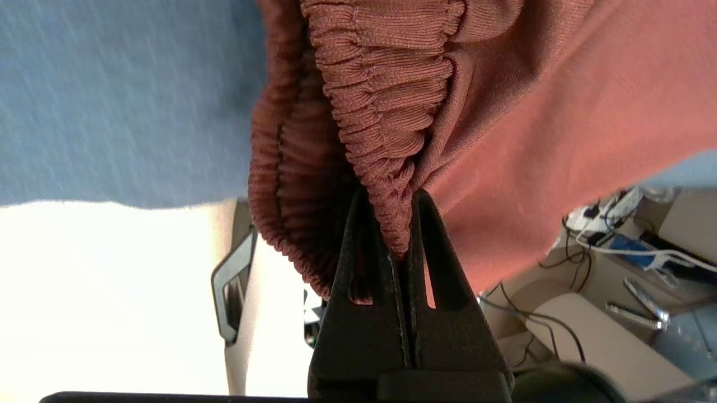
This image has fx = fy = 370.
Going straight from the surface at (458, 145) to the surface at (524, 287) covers 109.5 cm.
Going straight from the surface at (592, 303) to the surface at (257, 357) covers 115.7 cm.
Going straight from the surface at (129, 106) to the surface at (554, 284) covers 128.2 cm.
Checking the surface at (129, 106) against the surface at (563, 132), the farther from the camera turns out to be the surface at (563, 132).
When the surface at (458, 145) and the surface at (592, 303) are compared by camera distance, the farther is the surface at (592, 303).
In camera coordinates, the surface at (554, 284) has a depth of 115.0 cm.
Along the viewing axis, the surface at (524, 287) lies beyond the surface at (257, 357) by 49.3 cm.
